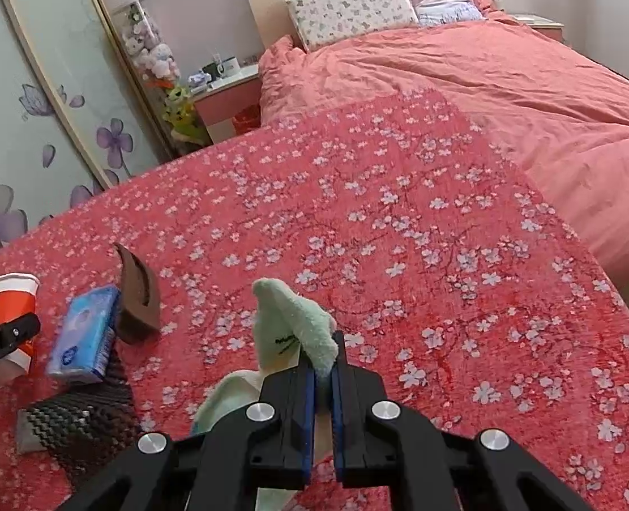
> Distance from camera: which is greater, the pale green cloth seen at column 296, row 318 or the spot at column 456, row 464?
The pale green cloth seen at column 296, row 318.
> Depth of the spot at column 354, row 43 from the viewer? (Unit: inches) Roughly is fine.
59 inches.
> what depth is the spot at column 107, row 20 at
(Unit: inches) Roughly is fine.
60 inches.
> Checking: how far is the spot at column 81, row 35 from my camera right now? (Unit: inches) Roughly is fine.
52 inches.
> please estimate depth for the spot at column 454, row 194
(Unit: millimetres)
224 millimetres.
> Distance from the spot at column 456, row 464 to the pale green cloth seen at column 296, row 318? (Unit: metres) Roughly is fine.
0.07 metres.
